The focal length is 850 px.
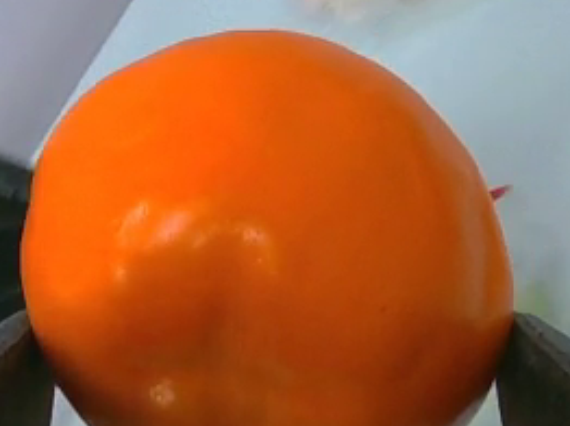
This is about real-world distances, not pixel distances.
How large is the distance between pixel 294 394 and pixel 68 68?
787mm

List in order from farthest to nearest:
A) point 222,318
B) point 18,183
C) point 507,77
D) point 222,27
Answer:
point 222,27 > point 507,77 > point 18,183 > point 222,318

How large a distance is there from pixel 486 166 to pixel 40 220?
0.36 meters

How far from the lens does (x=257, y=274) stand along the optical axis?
115mm

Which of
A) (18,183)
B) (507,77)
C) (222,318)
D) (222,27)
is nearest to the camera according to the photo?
(222,318)

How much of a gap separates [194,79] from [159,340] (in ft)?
0.13

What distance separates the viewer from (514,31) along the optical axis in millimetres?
473

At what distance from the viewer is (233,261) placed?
0.11 metres

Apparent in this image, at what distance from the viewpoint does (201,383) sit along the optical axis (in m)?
0.12

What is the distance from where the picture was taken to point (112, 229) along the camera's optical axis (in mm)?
117

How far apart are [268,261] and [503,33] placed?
1.307 feet

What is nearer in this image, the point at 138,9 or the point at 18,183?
the point at 18,183

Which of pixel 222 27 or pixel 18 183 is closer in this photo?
pixel 18 183

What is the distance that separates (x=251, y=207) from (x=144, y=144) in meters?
0.02

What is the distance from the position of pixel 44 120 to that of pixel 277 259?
0.79 metres

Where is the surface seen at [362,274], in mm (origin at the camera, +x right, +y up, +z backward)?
(11, -9, -117)

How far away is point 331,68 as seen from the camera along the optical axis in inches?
5.13

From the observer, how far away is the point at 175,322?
11.8 centimetres

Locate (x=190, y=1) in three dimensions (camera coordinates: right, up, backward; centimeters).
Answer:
(-7.3, 16.2, -65.9)

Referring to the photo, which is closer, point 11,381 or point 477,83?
point 11,381

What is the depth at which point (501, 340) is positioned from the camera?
0.14 metres

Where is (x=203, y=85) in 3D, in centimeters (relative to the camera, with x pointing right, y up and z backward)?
(-1.2, 1.8, -12.5)

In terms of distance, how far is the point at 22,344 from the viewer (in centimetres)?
12.6
